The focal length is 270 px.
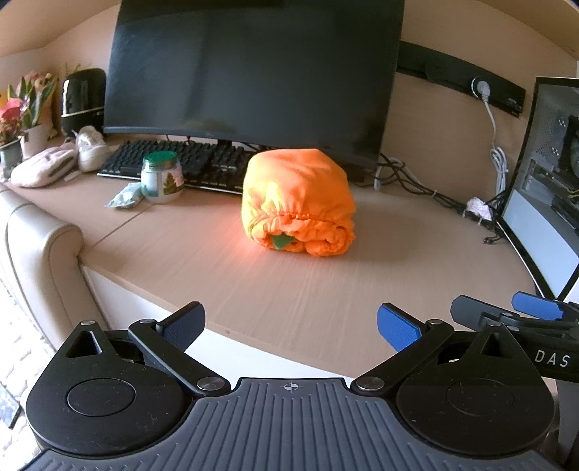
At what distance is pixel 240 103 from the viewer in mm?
477

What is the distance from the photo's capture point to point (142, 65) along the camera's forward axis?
469 mm

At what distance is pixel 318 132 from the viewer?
470 millimetres

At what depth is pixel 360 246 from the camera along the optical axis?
40.9 centimetres

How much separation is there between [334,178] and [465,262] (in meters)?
0.280

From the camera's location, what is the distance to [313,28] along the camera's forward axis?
381 millimetres

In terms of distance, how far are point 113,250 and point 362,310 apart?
34.1cm

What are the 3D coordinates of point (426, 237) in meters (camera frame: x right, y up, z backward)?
(0.257, 0.010, -0.463)

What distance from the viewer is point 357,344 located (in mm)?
261

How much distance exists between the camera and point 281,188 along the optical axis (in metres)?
0.344

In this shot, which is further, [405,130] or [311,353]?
[405,130]

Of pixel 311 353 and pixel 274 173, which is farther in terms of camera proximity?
pixel 274 173

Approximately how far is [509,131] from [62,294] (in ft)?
3.194

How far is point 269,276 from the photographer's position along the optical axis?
0.333 m

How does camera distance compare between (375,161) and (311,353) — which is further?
(375,161)

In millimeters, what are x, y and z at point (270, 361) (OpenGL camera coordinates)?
(-19, -118, -255)

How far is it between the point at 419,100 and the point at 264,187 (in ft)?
1.539

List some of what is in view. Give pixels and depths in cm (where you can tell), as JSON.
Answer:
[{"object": "computer case", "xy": [550, 181]}, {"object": "black keyboard", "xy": [184, 158]}, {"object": "dark monitor", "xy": [253, 73], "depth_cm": 44.4}, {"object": "wooden desk", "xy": [290, 290], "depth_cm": 31.6}, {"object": "orange garment", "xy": [297, 203], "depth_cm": 33.6}, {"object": "green lid", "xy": [160, 158], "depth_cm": 41.4}]
